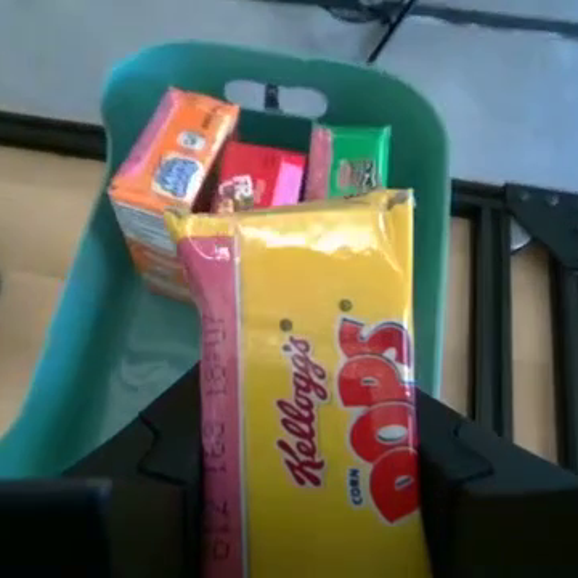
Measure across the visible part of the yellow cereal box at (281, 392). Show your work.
Real size ~ 2.8 cm
Endpoints: (203, 398), (413, 383)
Apparent size = sqrt((413 - 203)**2 + (398 - 383)**2) = 211 px
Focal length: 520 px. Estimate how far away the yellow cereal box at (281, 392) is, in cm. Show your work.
Distance = focal length * real size / apparent size = 520 * 2.8 / 211 = 6.9 cm
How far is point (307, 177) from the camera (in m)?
0.243
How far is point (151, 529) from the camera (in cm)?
4.6
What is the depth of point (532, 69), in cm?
154.7
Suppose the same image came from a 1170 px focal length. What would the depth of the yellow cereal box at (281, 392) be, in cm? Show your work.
Distance = focal length * real size / apparent size = 1170 * 2.8 / 211 = 15.5 cm
